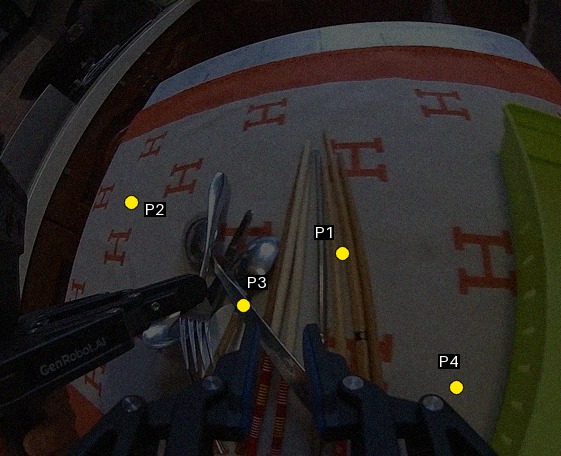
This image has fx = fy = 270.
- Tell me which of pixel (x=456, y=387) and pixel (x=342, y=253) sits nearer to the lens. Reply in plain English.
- That's pixel (x=456, y=387).
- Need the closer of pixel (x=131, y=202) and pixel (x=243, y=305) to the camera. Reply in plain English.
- Pretty sure it's pixel (x=243, y=305).
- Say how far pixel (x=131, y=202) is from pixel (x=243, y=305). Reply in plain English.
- That's roughly 22.0 cm.
